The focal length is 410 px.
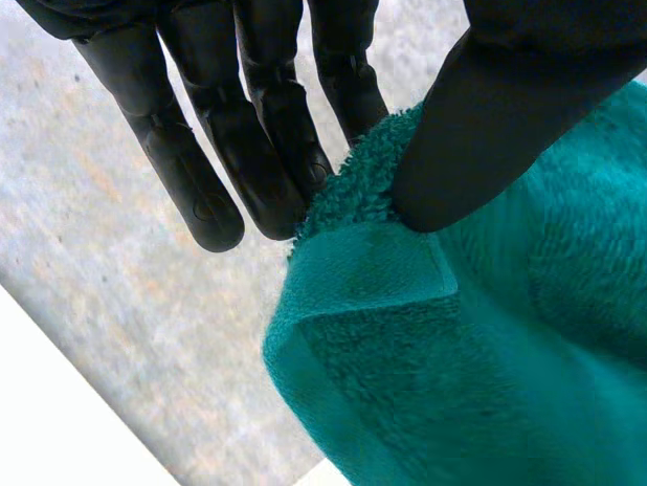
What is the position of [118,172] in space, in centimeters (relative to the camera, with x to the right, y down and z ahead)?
(-33.0, -11.4, 66.3)

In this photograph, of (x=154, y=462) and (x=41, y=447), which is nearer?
(x=41, y=447)

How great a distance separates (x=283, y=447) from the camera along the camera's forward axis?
0.696 metres

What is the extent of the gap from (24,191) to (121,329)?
0.873 ft

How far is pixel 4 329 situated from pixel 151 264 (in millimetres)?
231

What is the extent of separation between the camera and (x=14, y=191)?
64.6cm

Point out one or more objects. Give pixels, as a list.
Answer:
- towel (464, 356)

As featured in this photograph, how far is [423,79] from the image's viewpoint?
2.341 ft

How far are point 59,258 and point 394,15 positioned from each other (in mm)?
689

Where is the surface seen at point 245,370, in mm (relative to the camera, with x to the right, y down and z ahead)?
(-131, 213, 688)

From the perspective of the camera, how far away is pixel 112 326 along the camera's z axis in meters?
0.665

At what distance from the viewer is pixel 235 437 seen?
688 mm

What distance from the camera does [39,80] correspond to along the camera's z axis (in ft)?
2.127

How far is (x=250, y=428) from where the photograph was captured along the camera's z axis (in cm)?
69.1

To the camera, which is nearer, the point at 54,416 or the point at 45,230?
the point at 54,416

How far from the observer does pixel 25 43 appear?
64.5 cm

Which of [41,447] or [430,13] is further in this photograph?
[430,13]

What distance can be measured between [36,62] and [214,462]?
708 millimetres
